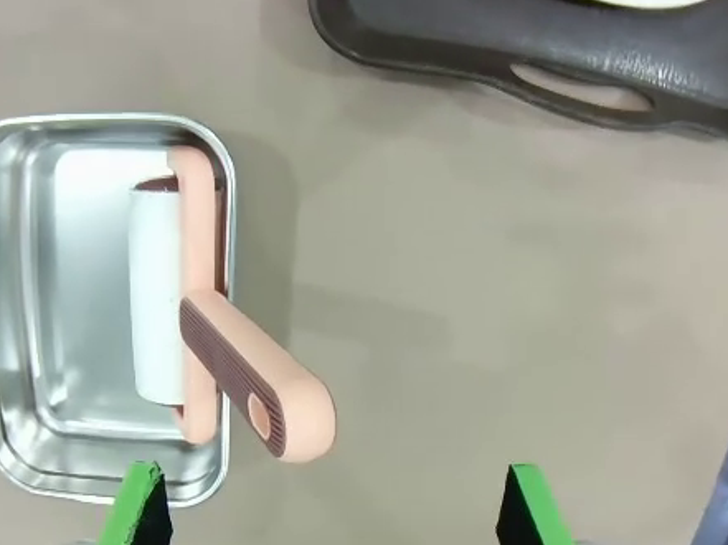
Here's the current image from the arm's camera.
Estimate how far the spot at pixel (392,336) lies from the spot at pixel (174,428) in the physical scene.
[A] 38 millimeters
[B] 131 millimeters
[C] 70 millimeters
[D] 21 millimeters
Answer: [B]
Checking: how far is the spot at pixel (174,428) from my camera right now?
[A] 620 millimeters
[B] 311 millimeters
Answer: [B]
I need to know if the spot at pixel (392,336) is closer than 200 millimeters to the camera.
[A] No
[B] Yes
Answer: [A]
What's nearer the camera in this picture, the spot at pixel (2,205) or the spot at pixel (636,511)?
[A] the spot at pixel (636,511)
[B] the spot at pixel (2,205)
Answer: [B]
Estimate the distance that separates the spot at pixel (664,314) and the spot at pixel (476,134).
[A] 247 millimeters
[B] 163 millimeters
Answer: [B]
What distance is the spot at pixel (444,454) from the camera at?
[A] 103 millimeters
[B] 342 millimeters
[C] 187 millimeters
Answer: [B]
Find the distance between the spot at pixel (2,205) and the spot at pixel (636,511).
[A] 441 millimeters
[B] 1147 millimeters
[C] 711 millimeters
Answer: [A]
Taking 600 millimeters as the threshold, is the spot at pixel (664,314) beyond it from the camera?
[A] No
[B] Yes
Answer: [A]
